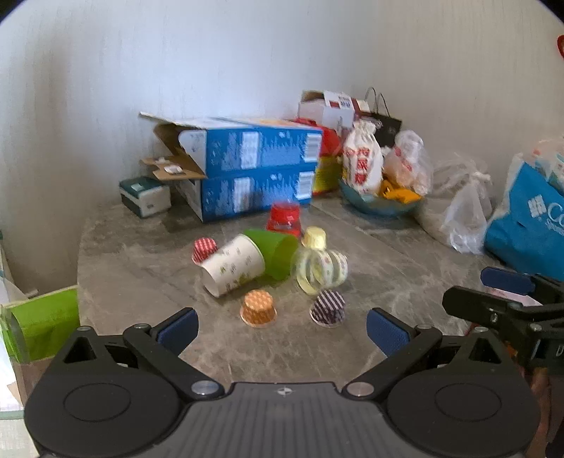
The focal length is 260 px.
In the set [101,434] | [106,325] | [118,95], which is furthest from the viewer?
[118,95]

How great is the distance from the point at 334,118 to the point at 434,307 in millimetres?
676

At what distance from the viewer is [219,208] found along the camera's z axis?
552 mm

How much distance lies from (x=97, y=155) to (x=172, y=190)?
23.4 cm

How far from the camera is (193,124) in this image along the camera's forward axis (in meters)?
0.472

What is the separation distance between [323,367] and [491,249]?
0.586 m

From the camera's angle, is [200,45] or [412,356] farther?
[200,45]

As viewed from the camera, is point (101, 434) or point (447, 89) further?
point (447, 89)

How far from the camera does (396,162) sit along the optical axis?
2.003 ft

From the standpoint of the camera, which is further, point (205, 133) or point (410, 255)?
point (410, 255)

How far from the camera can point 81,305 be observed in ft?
1.007

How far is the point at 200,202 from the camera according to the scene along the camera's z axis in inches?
20.58

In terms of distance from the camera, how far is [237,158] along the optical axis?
19.95 inches

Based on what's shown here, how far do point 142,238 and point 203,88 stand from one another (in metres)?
0.452

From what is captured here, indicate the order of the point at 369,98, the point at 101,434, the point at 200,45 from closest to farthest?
the point at 101,434 → the point at 200,45 → the point at 369,98

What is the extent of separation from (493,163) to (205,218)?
0.929 m

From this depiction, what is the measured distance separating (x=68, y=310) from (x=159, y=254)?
20.4 cm

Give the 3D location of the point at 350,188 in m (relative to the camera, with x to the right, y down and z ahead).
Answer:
(0.170, -0.155, 0.622)

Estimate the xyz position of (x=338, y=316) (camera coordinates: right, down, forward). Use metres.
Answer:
(0.077, 0.088, 0.342)

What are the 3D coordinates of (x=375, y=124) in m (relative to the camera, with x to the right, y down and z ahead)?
(0.359, -0.485, 0.877)

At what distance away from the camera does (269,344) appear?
1.007 feet

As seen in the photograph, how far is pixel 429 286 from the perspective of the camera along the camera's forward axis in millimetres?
429

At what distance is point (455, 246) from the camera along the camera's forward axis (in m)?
0.541
